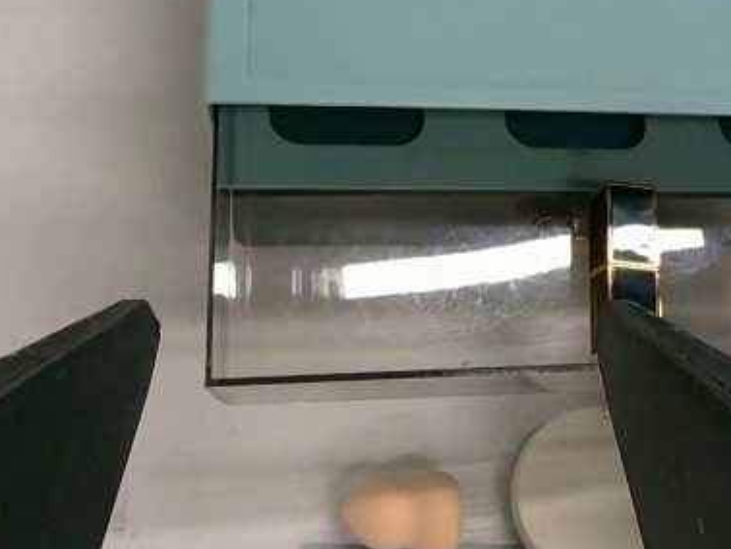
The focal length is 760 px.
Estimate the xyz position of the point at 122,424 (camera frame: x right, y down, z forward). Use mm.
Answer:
(-42, 26, 135)

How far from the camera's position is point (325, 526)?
0.376 meters

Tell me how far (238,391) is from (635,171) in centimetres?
21.3

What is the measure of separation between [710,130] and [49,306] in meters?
0.341

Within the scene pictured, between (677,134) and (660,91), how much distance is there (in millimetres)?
89

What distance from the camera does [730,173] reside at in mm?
351

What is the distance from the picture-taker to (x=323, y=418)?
39.0cm

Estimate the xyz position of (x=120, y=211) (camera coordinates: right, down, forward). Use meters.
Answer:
(-0.130, -0.034, 0.411)

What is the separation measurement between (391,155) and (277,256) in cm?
10.3

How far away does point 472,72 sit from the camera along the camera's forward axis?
0.269m

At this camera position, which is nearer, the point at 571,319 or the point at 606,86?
the point at 606,86

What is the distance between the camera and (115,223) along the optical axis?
0.409 metres

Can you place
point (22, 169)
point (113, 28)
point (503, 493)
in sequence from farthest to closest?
point (113, 28) → point (22, 169) → point (503, 493)

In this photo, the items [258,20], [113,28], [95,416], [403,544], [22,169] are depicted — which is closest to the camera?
[95,416]

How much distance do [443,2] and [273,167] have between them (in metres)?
0.105

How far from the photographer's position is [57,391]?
11.0cm

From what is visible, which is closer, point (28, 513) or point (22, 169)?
point (28, 513)

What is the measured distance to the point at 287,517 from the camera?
375 millimetres

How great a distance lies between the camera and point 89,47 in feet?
1.431

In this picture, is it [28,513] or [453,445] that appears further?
[453,445]

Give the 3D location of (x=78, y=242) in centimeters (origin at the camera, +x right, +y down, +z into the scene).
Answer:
(-14.9, -1.7, 40.4)

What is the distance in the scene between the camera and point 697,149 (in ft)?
1.156

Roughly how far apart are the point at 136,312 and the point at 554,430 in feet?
0.944
